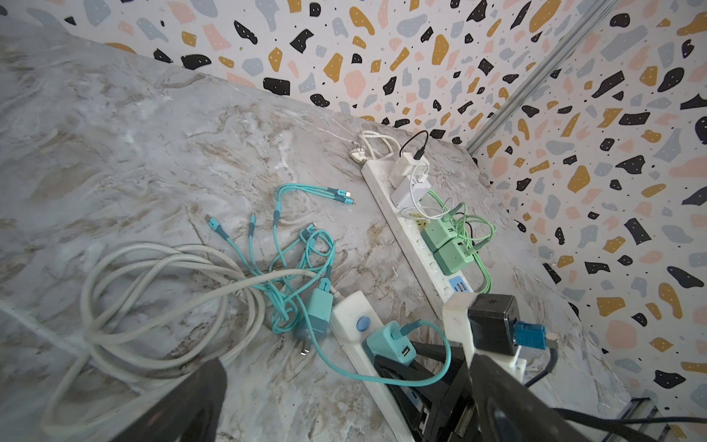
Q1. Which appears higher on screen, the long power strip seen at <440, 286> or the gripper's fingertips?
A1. The long power strip seen at <440, 286> is higher in the frame.

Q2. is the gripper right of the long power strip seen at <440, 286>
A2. No.

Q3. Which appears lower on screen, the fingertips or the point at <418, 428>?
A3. The point at <418, 428> is lower in the picture.

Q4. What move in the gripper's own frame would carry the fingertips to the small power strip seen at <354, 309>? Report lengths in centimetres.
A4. Move 0.7 cm right, 12.9 cm down and 16.5 cm forward.

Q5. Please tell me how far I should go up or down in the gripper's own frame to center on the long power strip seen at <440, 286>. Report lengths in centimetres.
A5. The up/down offset of the long power strip seen at <440, 286> from the tool axis, in the tool frame, is 16.0 cm down.

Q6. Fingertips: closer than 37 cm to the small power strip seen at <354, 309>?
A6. Yes.

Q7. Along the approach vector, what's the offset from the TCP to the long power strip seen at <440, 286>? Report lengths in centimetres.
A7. The long power strip seen at <440, 286>: 24.4 cm.

